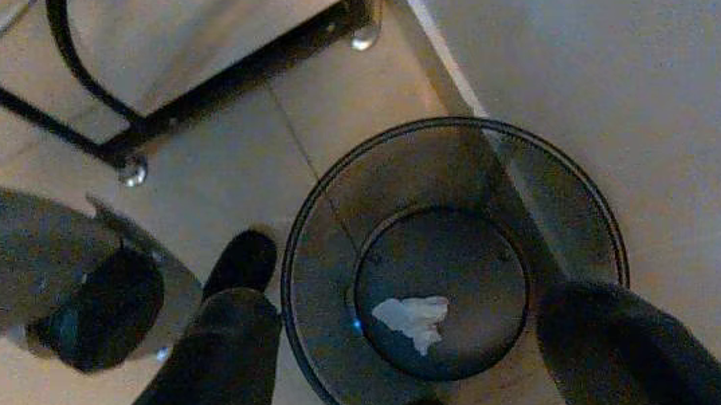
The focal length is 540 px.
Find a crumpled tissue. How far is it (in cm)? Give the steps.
Location: (410, 315)
Endpoints: (399, 333), (429, 297)
Apparent size = √((429 - 399)² + (333 - 297)²) = 47 px
Real size ≈ 5.4 cm
Distance from the camera = focal length × real size / apparent size = 540 × 5.4 / 47 = 62.0 cm
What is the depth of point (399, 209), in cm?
61.3
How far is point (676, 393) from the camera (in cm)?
6.6
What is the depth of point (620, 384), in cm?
7.5
